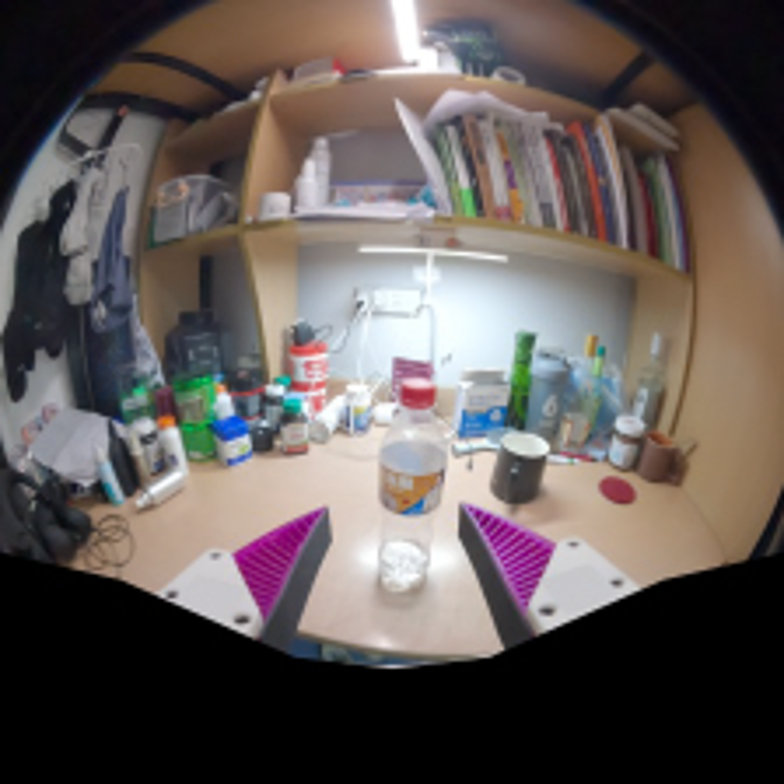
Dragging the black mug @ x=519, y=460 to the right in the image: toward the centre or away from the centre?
away from the centre
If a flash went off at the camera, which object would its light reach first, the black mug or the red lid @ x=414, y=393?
the red lid
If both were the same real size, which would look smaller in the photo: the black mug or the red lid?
the black mug
